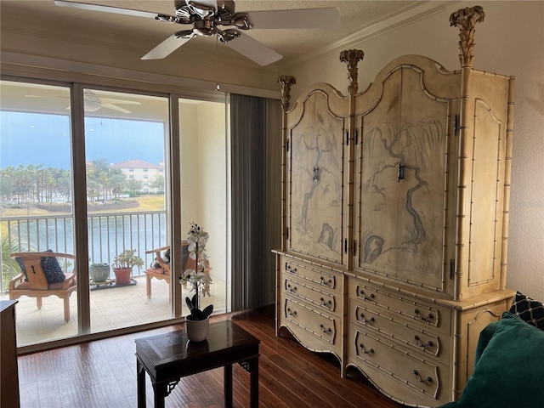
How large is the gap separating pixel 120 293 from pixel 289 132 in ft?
7.25

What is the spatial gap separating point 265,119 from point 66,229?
7.31ft

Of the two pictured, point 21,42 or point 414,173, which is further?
point 21,42

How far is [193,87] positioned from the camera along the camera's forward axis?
377cm

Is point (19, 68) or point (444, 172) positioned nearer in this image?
point (444, 172)

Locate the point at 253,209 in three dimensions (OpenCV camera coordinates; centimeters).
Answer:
(-20, 6, 416)

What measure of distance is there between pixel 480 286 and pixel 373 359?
87 centimetres

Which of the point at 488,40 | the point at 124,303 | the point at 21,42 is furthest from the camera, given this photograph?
the point at 124,303

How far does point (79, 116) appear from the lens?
3344 millimetres

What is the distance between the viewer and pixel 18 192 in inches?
126

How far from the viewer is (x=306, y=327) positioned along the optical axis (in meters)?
3.20

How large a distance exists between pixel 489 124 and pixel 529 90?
401mm

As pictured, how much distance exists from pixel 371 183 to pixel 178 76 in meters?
2.19

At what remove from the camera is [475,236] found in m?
2.12

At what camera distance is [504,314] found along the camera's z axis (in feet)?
5.88

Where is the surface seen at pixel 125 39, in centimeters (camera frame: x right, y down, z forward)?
(-130, -146, 342)

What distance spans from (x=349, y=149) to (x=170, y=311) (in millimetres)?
2461

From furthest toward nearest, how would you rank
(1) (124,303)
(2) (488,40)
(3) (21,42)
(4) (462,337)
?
1. (1) (124,303)
2. (3) (21,42)
3. (2) (488,40)
4. (4) (462,337)

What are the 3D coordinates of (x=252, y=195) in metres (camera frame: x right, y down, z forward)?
(-0.21, -0.09, 4.14)

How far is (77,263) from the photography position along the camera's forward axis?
342 centimetres

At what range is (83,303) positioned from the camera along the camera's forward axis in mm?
3459

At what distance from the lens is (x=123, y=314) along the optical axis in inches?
145

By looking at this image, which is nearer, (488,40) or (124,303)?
(488,40)
